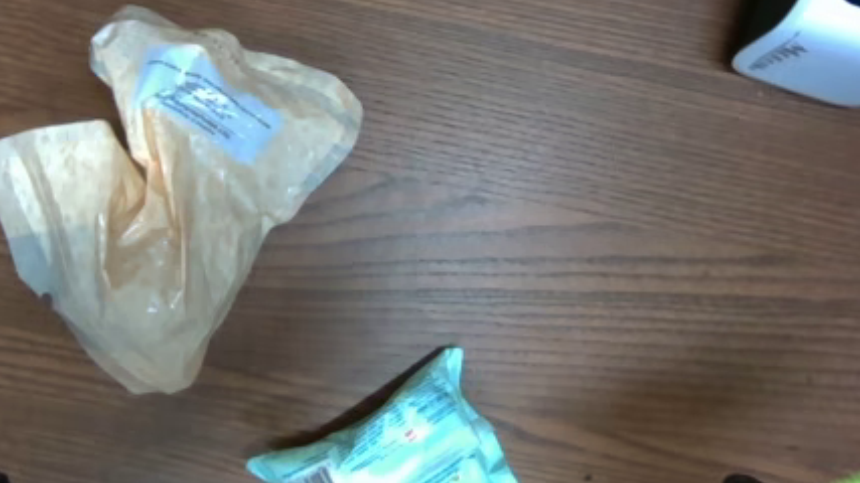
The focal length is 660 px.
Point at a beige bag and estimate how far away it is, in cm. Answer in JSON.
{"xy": [135, 230], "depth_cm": 30.7}
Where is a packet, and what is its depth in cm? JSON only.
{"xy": [417, 457], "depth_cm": 34.0}
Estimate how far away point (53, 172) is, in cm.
29.4
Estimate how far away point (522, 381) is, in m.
0.38
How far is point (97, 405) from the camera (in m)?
0.37
